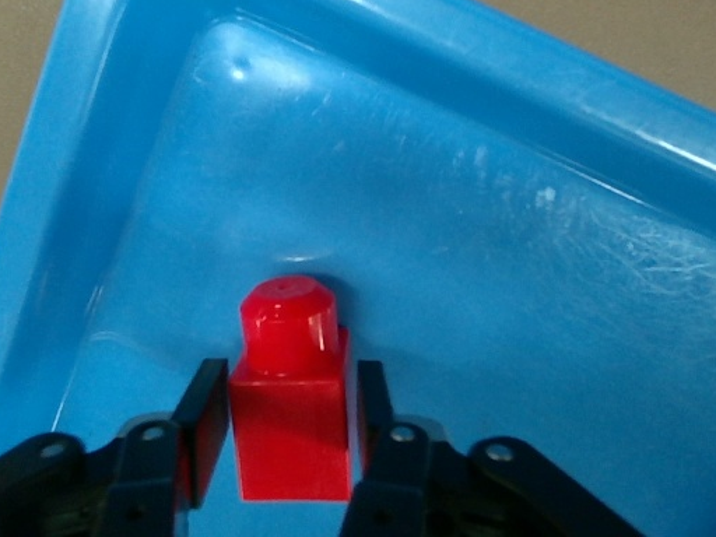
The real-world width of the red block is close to 0.032 m.
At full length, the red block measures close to 0.061 m.
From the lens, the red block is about 0.140 m away.
